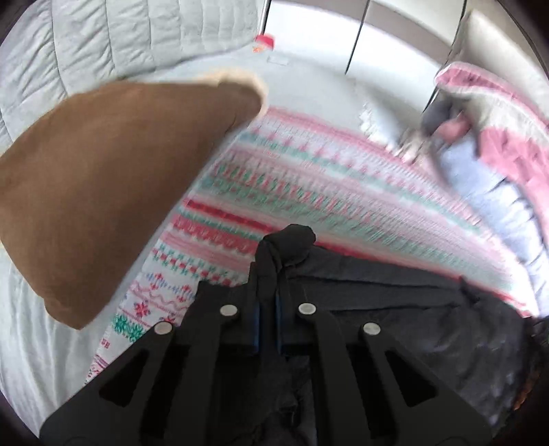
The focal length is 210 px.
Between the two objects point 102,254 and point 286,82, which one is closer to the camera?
point 102,254

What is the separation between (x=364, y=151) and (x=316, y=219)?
0.766ft

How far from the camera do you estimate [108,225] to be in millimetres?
130

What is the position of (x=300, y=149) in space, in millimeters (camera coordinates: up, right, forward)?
(110, 55, 331)

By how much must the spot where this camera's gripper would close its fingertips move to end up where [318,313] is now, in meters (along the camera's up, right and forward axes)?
(-0.002, 0.020, -0.057)

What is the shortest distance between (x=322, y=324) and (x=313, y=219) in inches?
7.32

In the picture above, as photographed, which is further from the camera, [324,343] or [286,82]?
[286,82]

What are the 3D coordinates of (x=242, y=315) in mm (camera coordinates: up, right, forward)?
(-38, -9, 75)

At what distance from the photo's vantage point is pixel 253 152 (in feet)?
0.982

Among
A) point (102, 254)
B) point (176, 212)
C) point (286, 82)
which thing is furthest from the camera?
point (286, 82)

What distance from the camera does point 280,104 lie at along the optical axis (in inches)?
17.25

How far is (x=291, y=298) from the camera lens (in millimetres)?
84

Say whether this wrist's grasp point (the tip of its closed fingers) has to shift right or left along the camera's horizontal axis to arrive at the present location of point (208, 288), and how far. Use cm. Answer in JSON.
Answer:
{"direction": "left", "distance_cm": 4.7}

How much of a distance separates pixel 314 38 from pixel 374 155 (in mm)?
1677

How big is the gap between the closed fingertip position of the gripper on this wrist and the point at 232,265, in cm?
7.3

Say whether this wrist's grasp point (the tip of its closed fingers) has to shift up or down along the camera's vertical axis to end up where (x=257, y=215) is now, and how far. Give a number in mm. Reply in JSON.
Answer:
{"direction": "up", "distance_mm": 37}

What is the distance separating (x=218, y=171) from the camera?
26.1 cm

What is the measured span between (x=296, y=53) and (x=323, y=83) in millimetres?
1226

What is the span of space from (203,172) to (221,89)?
11.4cm

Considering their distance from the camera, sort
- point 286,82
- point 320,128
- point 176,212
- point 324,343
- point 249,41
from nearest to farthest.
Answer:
1. point 324,343
2. point 176,212
3. point 320,128
4. point 286,82
5. point 249,41

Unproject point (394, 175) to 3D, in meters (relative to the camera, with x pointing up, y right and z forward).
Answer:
(0.079, 0.245, 0.350)

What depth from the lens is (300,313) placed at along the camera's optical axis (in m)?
0.073

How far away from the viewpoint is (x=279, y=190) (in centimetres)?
26.3

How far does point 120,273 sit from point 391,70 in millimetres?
2096

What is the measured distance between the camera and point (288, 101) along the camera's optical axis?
18.07 inches

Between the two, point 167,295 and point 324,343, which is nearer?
point 324,343

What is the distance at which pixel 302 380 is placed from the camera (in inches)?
4.95
